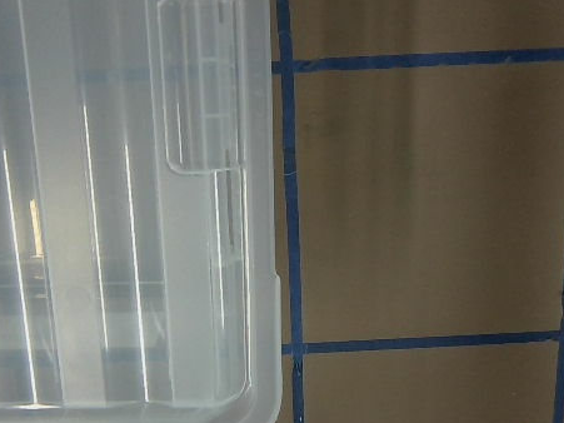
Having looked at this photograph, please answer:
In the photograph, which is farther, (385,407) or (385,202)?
(385,407)

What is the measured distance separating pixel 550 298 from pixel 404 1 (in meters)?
0.279

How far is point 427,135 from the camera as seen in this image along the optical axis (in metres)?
0.474

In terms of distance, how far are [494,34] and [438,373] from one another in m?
0.289

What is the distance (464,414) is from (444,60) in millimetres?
311

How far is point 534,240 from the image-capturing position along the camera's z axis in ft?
1.608

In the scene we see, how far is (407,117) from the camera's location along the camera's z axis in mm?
471

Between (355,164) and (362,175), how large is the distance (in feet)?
0.035

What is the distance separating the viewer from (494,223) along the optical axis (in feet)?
1.598

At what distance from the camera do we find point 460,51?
46.2 cm

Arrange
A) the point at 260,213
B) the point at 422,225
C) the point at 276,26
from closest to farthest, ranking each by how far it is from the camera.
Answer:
the point at 260,213
the point at 276,26
the point at 422,225

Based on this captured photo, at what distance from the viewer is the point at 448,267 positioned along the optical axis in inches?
19.44

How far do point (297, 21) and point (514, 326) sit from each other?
0.317 meters

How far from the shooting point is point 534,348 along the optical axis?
508 mm

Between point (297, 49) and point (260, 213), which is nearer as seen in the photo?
point (260, 213)

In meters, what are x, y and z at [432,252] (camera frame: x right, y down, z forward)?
(0.127, 0.035, 0.491)

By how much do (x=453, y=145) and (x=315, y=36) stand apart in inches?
5.54

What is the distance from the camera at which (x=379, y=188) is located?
481 millimetres

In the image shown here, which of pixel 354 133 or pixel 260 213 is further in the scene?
pixel 354 133

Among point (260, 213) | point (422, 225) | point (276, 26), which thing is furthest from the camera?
point (422, 225)

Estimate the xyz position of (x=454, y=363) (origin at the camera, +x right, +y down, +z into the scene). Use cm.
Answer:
(15.4, 13.5, 51.0)

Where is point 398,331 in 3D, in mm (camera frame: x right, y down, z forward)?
(102, 105, 504)

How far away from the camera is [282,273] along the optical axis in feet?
1.616
